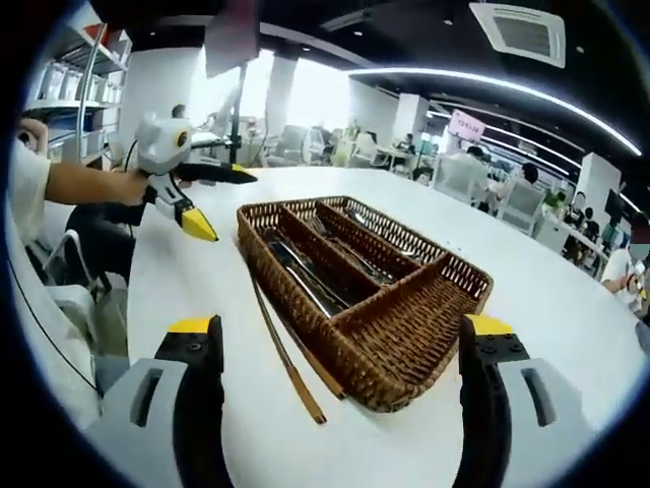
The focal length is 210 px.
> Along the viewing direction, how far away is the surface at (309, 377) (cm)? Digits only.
15.9
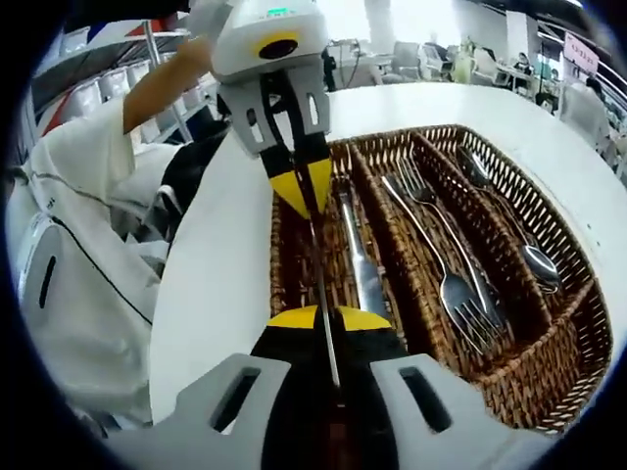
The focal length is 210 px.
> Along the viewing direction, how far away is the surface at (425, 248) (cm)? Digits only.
16.6
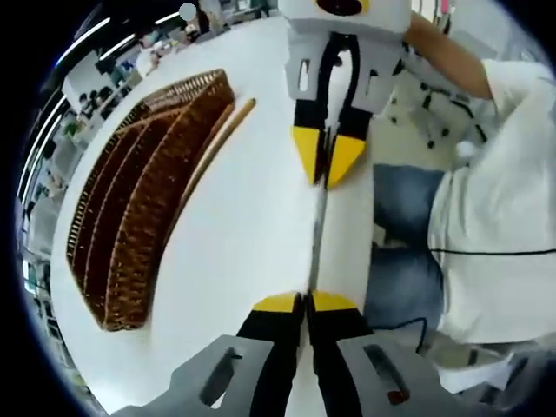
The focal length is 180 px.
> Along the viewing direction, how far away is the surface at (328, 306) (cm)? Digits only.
8.5
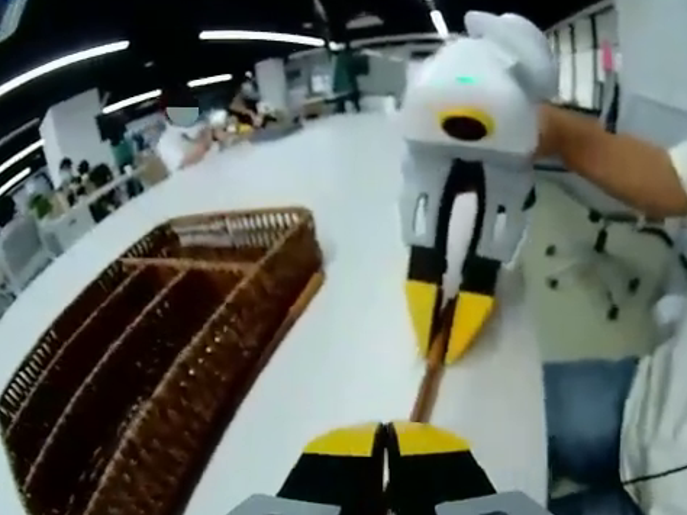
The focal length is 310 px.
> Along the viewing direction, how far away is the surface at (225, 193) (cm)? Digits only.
59.9
